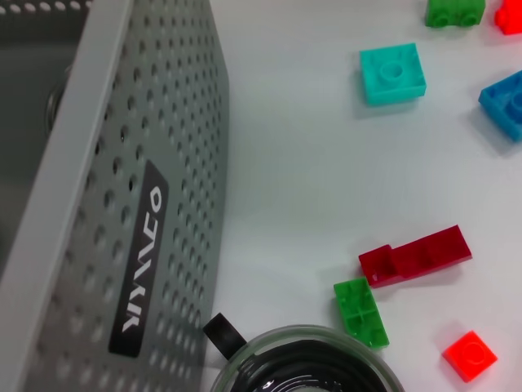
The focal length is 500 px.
(1) To tow the blue block at (394, 79) further from the centre of the photo, which side of it should the rope be tied to, left or right?
A) right
B) left
Solution: A
(2) Moving the green block at (357, 306) away from the photo's centre by pushing: which side is the pusher on, left or right?
A) right
B) left
Solution: B
